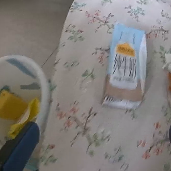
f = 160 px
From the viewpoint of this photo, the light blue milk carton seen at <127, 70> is 19.6 centimetres away.
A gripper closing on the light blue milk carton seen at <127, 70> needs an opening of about 5.2 centimetres.
